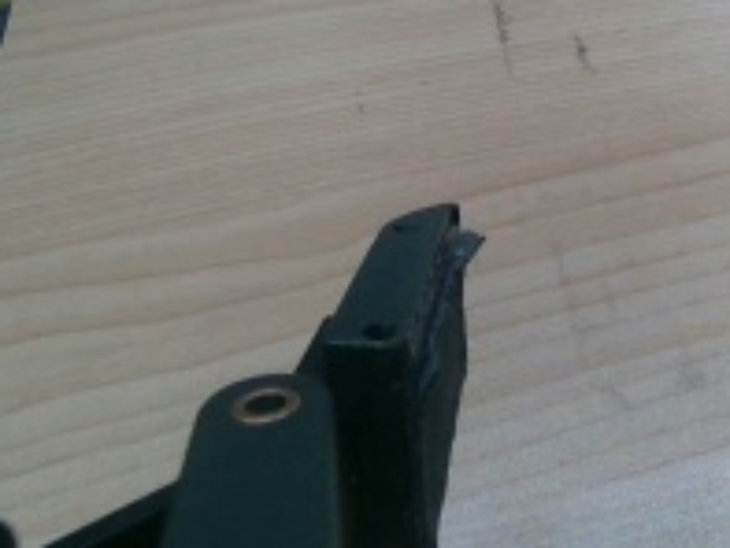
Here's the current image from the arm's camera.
Looking at this photo, is pixel x=79, y=275 or pixel x=176, y=438 farther from where the picture was taken? pixel x=79, y=275
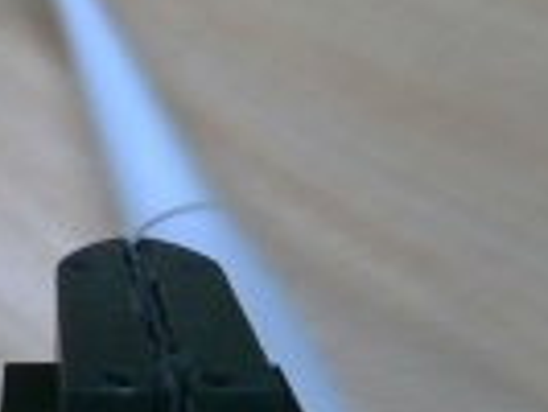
Looking at this photo, is pixel x=372, y=397 or pixel x=146, y=302 farther from where the picture was taken? pixel x=372, y=397
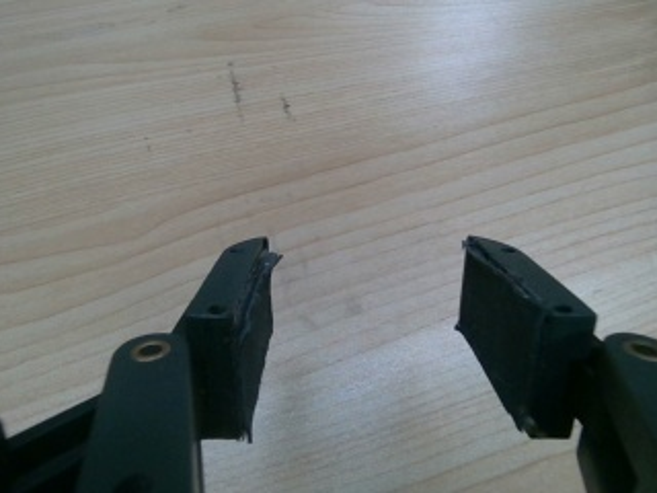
Looking at this photo, is pixel x=393, y=35 or pixel x=19, y=153 farther from where the picture was taken? pixel x=393, y=35
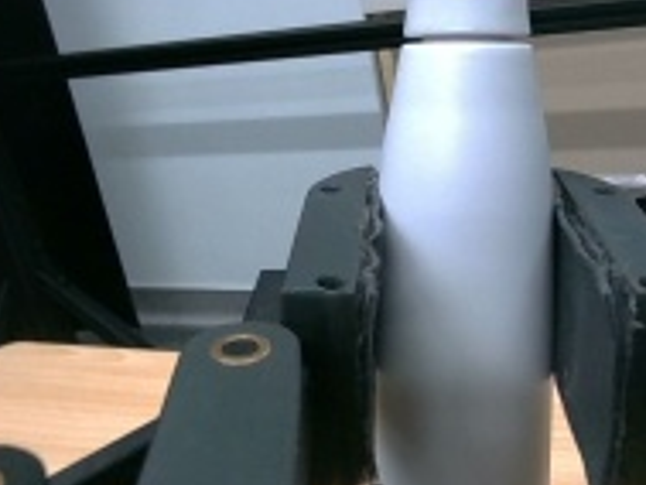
Looking at this photo, is pixel x=117, y=138 or pixel x=165, y=63 farther from where the picture was taken? pixel x=117, y=138
